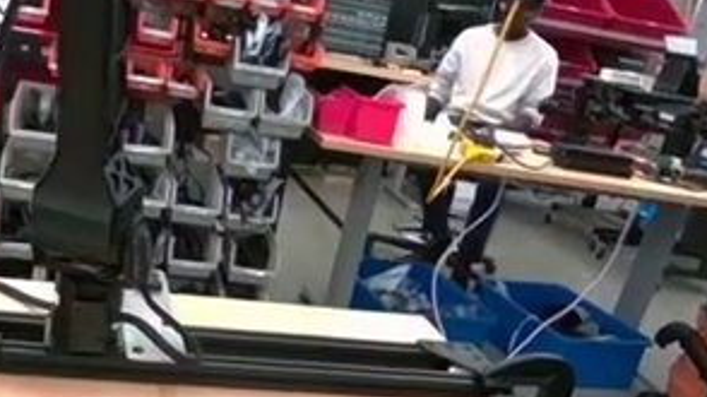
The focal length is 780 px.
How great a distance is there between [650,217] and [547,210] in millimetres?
1393

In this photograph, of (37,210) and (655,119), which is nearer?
(37,210)

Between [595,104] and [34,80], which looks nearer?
[34,80]

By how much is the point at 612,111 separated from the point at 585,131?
194mm

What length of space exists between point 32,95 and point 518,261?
2386mm

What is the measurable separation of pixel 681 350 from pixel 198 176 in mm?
1828

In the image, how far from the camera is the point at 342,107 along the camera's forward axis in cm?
233.3

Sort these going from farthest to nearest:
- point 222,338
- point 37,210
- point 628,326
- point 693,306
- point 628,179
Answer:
point 693,306
point 628,326
point 628,179
point 222,338
point 37,210

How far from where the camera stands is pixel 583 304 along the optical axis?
3106mm

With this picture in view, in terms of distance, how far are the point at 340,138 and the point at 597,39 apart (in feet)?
6.398

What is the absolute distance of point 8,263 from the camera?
208.1 centimetres

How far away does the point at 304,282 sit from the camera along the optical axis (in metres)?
3.076

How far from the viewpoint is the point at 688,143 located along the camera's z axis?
3.265 m

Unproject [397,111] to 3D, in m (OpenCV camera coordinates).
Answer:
(0.117, -0.247, 2.381)

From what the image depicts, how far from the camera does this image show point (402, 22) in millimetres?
4967

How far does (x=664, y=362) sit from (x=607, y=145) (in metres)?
0.820

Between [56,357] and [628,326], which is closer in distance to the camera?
[56,357]

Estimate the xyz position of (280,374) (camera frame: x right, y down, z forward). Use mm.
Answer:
(-62, 146, 636)

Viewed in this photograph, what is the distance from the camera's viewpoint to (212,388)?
61.1 cm

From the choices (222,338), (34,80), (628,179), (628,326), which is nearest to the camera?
(222,338)

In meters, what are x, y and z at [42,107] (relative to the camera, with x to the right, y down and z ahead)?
(-0.835, -0.249, 2.016)

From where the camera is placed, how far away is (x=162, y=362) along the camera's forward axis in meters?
0.600

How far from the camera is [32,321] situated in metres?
0.609
